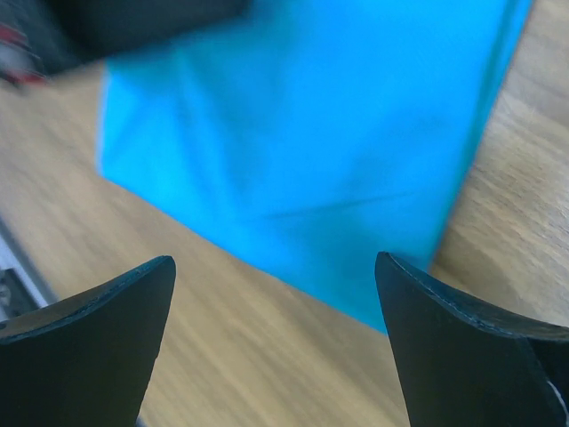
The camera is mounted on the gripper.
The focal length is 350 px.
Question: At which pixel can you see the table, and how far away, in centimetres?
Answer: (x=222, y=355), 25.1 cm

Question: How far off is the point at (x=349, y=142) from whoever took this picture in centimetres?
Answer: 16.2

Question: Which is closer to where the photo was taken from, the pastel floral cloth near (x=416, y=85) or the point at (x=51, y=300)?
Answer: not in this picture

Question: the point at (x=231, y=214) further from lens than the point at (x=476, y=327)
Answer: yes

